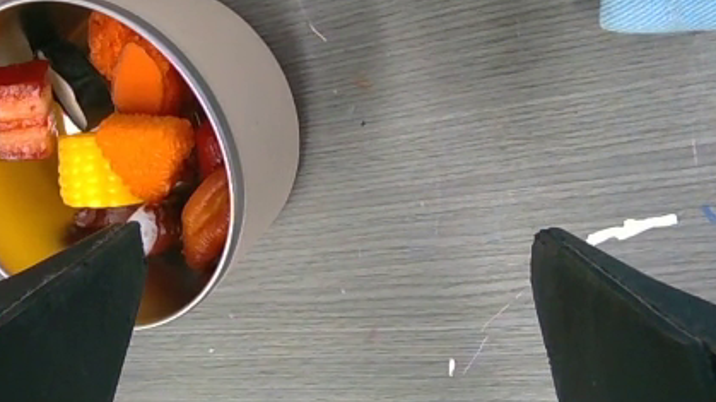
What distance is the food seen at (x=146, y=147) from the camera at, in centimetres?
23.1 cm
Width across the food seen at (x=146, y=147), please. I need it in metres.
0.030 m
